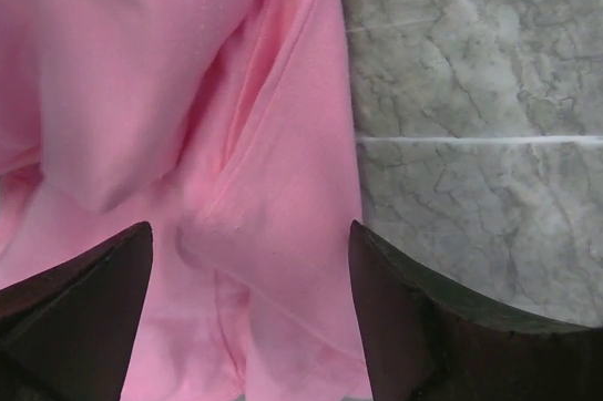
Which way, and how far, should the hand shift sideways to be centered on the pink cloth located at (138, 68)?
=> 3.0cm left, more or less.
Would moving the gripper 1cm in its pointing direction leave it still before the pink cloth? (Y/N)
=> Y
